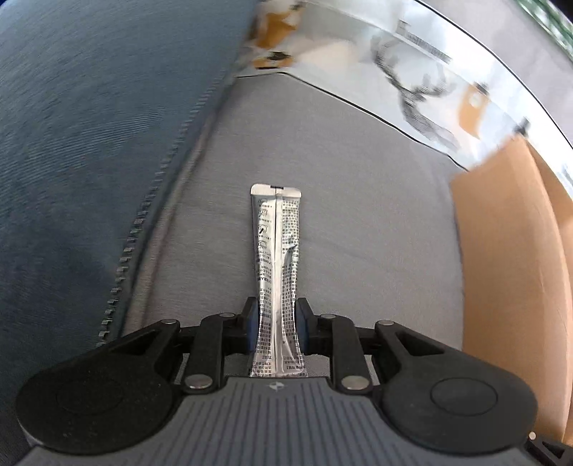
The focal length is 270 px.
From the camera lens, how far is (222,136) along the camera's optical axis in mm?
233

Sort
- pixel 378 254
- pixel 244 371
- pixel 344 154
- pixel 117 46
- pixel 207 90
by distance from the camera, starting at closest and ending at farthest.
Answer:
pixel 117 46, pixel 244 371, pixel 207 90, pixel 378 254, pixel 344 154

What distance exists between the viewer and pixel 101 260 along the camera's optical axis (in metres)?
0.10

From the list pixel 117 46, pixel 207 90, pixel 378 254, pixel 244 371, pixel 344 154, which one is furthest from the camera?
pixel 344 154

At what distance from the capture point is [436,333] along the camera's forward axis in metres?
0.21

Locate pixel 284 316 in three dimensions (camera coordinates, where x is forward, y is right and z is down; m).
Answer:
(0.151, 0.004, 0.044)

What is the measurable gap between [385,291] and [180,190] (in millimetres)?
190

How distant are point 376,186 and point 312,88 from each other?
14.9 cm

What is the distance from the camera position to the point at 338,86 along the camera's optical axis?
306 mm

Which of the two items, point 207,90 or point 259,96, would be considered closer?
point 207,90

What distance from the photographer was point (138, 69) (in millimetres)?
86

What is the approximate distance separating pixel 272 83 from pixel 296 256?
224 millimetres

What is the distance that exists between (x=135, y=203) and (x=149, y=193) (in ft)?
0.07

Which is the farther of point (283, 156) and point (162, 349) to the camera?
point (283, 156)

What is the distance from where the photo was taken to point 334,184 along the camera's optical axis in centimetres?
24.2

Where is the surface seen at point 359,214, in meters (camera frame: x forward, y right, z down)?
(0.237, 0.075, -0.024)

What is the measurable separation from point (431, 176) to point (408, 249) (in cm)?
13.1

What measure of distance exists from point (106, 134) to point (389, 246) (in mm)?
233

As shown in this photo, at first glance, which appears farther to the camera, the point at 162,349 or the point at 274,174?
the point at 274,174

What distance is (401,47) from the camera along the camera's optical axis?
13.10 inches

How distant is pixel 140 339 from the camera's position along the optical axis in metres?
0.08

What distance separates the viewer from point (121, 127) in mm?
87

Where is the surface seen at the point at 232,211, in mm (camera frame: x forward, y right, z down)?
(206, -36, -23)
